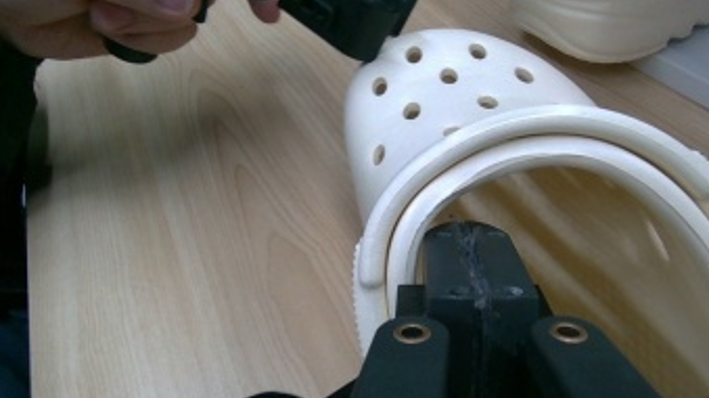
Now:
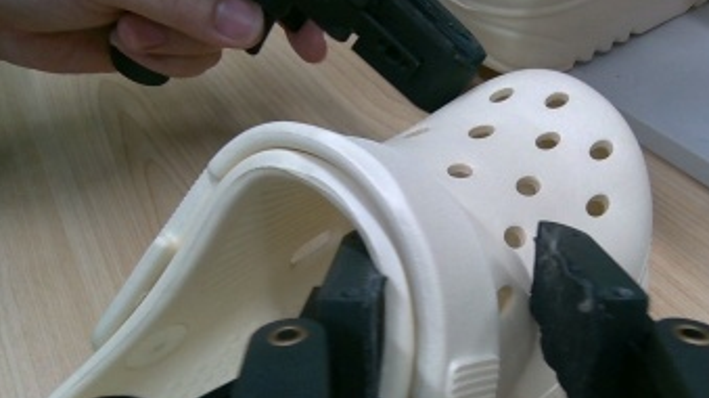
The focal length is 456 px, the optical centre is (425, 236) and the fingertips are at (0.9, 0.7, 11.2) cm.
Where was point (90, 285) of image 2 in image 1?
[191, 284]
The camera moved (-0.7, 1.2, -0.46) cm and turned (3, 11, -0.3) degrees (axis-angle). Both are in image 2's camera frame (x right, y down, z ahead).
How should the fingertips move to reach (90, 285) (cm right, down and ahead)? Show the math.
In image 1: (191, 284)
Lens distortion: small
With the camera's turn undone = (191, 284) rotated by (-3, -11, 0.3) degrees = (64, 315)
Disparity in y = 315 − 285 = 30 px
Pixels from centre = 315 − 236 = 79 px
Depth = (focal length × move down − pixels from centre × move ahead) ÷ disparity = (456 × 1.2 − 79 × (-0.46)) ÷ 30 = (547.2 − (-36.34)) ÷ 30 = 583.54 ÷ 30 = 19.5 cm
Right of the camera = (x − centre x) × depth ÷ focal length = (90 − 425) × 19.5 ÷ 456 = -14.3 cm
Down from the camera = (y − centre y) × depth ÷ focal length = (285 − 236) × 19.5 ÷ 456 = 2.1 cm
From the fingertips = (right, down, depth) − fingertips = (-14.3, 2.1, 19.5) − (0.9, 0.7, 11.2) = (-15.2, 1.4, 8.3) cm
Would the fingertips close on that exact spot? no
